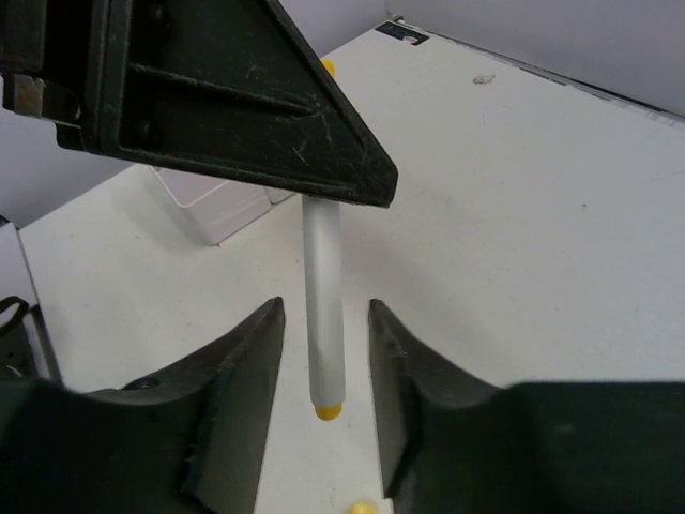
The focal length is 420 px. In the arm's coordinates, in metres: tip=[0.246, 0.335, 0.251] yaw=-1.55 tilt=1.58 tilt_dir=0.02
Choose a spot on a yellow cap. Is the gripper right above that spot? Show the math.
Yellow cap: at (326, 412)
Spot straight below the gripper: (325, 310)
Error right in the image ~ -0.004 m
Error up in the image ~ -0.028 m
Image right, in the arm's axes = (cos(yaw), sin(yaw)) = (cos(-1.55), sin(-1.55)) = (0.021, -1.000)
Image up, in the arm's axes = (-sin(yaw), cos(yaw)) = (1.000, 0.021)
Move = error right * image right + error up * image up = -0.004 * (0.021, -1.000) + (-0.028) * (1.000, 0.021) = (-0.028, 0.003) m
Goal = tip + move = (0.246, 0.335) + (-0.028, 0.003) = (0.218, 0.338) m
Length of the move = sqrt((-0.028)**2 + 0.003**2) = 0.028 m
Lined up (within 0.02 m)? 0.028 >= 0.02, so no
